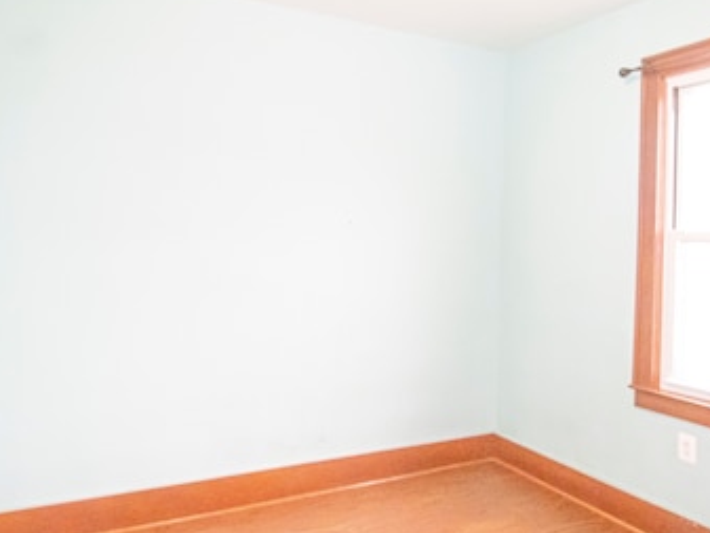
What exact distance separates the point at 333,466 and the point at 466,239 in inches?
60.2

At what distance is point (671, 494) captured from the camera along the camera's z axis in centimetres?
265

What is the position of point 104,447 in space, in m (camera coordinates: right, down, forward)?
(-1.12, 0.82, 2.93)

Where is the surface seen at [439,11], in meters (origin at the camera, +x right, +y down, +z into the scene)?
(0.45, -1.34, 3.12)

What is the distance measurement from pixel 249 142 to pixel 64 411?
150 centimetres

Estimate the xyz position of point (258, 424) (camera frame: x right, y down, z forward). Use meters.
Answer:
(-0.48, 0.81, 3.20)

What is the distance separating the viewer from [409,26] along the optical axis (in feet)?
11.0

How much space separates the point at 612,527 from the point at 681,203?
1.59m

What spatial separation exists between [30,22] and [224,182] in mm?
1026

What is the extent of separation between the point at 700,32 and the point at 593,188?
890 mm

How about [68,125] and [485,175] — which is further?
[485,175]

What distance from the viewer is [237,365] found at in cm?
315

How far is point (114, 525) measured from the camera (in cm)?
293

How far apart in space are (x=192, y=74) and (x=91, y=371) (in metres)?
1.45

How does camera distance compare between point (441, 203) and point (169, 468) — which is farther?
point (441, 203)

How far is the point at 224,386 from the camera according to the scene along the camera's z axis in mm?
3127

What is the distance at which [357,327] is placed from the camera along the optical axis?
3.43 meters

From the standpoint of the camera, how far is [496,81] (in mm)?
3740

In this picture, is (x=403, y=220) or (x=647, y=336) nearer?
(x=647, y=336)

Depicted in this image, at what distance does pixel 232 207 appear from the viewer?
10.2 ft

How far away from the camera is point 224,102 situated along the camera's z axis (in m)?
3.05
